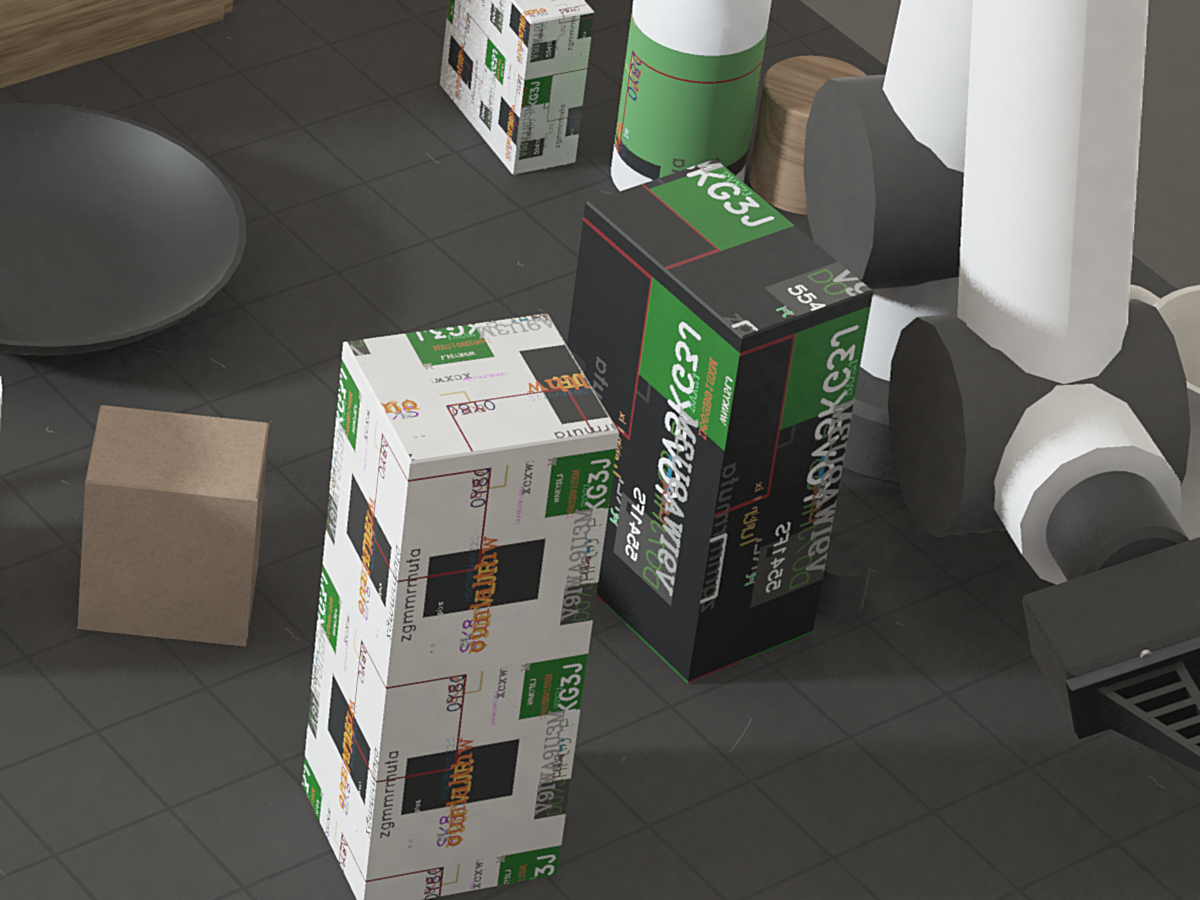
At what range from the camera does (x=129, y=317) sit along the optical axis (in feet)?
6.203

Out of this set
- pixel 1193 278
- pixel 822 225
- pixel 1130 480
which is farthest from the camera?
pixel 1193 278

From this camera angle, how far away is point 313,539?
1.798 metres

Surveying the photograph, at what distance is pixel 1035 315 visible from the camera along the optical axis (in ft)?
5.664

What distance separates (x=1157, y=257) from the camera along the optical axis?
3.556 m

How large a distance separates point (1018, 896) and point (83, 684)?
0.351 m

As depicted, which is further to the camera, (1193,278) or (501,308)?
(1193,278)

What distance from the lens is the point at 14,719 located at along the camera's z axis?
169.8 cm

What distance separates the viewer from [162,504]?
5.587 feet

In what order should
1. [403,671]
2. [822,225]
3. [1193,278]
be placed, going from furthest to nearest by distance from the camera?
[1193,278], [822,225], [403,671]

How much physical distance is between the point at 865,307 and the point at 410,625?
9.17 inches

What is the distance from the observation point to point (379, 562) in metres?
1.561

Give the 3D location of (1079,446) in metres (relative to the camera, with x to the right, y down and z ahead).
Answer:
(0.175, -0.001, 1.705)

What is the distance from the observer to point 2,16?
1.996m

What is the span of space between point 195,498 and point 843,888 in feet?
0.901

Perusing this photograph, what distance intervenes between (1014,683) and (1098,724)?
0.137m

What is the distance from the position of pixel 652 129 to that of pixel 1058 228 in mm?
306

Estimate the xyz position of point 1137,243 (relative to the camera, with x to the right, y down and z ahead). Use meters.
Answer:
(0.411, -0.158, 3.568)

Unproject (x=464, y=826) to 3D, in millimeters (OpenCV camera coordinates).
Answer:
(-47, 132, 1630)

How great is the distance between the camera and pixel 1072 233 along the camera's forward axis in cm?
171.4

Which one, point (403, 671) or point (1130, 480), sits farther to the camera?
point (1130, 480)

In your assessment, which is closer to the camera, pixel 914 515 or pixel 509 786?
pixel 509 786

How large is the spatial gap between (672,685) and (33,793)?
248mm
